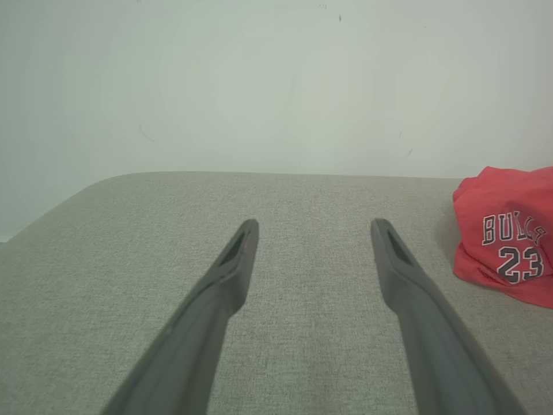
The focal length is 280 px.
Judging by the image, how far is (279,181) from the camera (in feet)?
1.412

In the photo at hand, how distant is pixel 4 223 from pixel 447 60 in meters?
1.110

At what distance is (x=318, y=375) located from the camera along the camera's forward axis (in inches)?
6.96

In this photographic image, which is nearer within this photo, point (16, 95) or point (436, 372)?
point (436, 372)

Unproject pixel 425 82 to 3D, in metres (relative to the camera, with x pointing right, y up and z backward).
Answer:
(0.303, 0.255, -0.537)

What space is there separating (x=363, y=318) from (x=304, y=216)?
14.9 cm

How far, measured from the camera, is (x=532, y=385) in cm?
15.6

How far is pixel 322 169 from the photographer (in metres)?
0.636

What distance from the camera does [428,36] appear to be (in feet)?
1.646

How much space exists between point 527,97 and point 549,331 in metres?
0.578

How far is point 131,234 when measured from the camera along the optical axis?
322 millimetres

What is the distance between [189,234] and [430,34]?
22.04 inches

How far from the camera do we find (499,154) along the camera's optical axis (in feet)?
1.916

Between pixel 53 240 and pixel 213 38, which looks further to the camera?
pixel 213 38

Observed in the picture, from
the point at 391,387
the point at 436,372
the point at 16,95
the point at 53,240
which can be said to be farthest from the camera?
the point at 16,95

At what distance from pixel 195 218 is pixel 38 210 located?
2.062 feet

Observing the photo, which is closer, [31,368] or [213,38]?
[31,368]

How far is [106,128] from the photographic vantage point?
634 mm

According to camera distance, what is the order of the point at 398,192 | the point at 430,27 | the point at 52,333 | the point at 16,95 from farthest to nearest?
the point at 16,95
the point at 430,27
the point at 398,192
the point at 52,333

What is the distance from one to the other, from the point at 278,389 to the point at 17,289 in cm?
25.1

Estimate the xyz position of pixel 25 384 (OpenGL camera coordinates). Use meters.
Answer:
(-0.166, -0.116, -0.187)

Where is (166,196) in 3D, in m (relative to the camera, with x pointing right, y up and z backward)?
(-0.149, 0.015, -0.402)

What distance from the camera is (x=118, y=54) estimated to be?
1.862ft
